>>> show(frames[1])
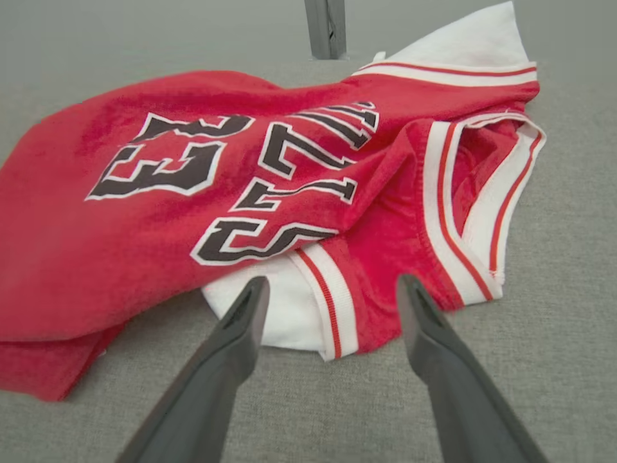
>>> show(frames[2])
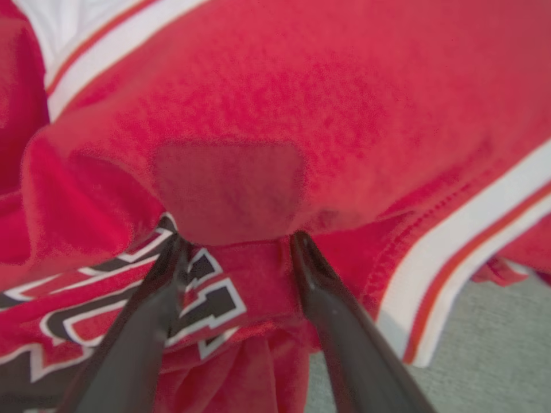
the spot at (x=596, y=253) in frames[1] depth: 0.164 m
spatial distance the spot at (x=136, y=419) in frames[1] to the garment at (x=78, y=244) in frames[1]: 0.086 m
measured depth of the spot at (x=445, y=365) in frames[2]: 0.135 m
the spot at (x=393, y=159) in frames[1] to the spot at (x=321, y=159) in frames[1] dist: 0.039 m
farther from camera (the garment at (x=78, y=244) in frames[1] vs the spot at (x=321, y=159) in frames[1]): The spot at (x=321, y=159) in frames[1]
